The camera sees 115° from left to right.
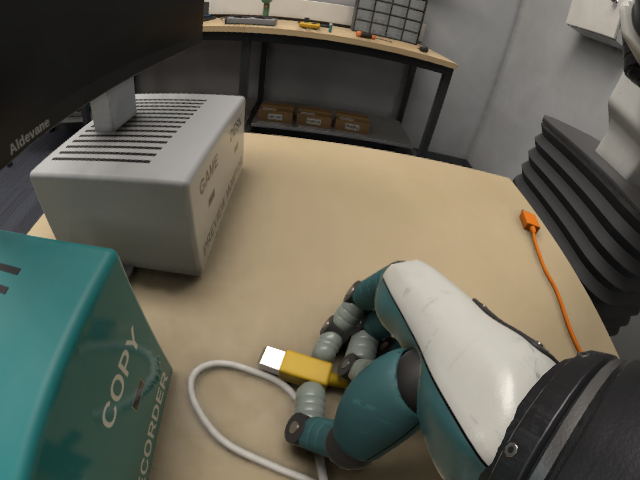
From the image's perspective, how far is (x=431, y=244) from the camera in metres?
0.280

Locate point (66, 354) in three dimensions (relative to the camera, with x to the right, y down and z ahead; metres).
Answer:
(-0.071, 0.032, 0.065)

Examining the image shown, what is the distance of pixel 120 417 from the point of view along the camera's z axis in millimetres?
92

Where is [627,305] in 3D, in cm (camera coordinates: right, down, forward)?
(59.8, 12.7, 40.4)

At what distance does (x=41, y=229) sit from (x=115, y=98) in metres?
0.147

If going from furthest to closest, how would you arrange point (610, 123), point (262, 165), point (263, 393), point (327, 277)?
point (610, 123) > point (262, 165) > point (327, 277) > point (263, 393)

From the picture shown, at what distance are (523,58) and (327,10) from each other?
1.304 m

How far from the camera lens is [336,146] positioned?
398mm

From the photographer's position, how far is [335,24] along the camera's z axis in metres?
1.701

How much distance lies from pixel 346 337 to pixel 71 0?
0.243m

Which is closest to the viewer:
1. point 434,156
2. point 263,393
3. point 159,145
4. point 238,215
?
point 263,393

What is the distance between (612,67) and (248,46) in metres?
1.727

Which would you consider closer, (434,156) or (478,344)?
(478,344)

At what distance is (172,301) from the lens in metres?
0.195

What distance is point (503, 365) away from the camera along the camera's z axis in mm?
64

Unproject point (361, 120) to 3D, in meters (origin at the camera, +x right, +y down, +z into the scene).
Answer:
(0.244, -0.702, 1.771)

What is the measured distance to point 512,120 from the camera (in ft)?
5.670

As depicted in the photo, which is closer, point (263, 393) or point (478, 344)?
point (478, 344)

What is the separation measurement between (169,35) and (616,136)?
0.721m

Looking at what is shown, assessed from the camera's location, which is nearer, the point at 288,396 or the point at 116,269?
the point at 116,269

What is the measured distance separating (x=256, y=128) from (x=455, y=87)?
1.461m

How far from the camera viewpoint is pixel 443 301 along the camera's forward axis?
0.326ft

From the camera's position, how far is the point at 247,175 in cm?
31.9
